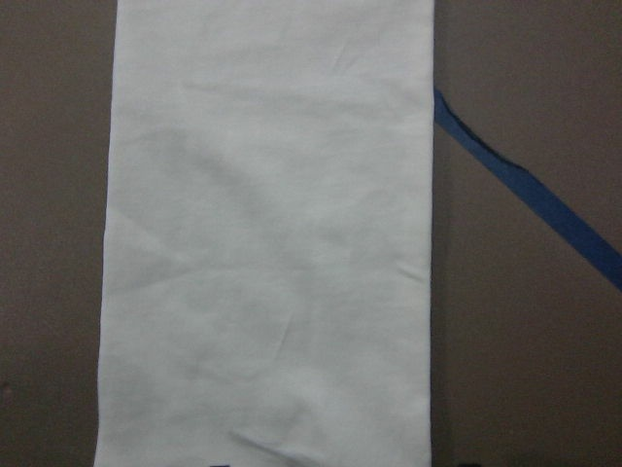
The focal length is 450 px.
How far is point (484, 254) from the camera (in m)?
0.167
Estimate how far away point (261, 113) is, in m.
0.178
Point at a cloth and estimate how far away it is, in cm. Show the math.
Pixel: (266, 304)
Edges: (106, 231), (430, 235)
Span in pixels = sqrt((430 - 106)**2 + (235 - 231)**2) = 324 px
True span ~ 12.2 cm
Distance = focal length * true span / span in pixels = 450 * 12.2 / 324 = 16.9 cm
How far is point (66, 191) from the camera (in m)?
0.186
